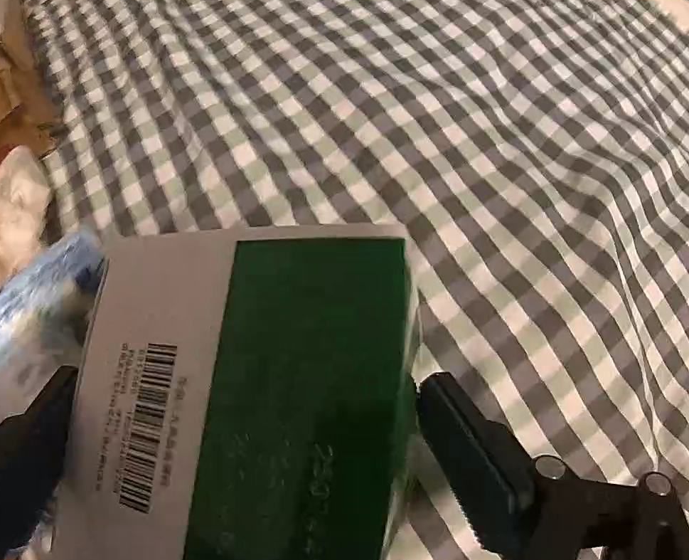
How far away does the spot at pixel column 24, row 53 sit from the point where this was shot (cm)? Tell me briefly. Approximately 20.0 centimeters.
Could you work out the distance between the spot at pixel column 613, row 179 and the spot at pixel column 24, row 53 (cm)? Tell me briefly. The distance is about 37.3 centimeters.
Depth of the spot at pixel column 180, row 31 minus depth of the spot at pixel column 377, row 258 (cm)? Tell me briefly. By about 18.5 centimeters.
